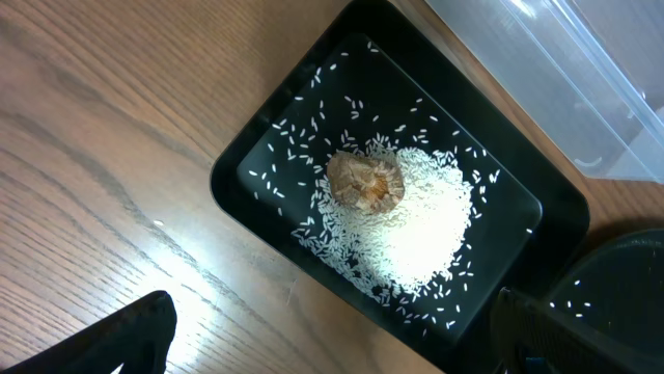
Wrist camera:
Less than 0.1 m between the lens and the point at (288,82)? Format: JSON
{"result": false}
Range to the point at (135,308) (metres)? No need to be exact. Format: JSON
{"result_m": 0.08}
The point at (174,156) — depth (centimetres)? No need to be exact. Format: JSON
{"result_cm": 25}
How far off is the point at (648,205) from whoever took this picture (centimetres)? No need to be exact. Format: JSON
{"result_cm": 36}
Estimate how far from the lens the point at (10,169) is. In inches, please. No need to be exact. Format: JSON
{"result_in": 9}
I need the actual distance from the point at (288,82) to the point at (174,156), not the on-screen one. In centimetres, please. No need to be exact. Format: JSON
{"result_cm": 10}
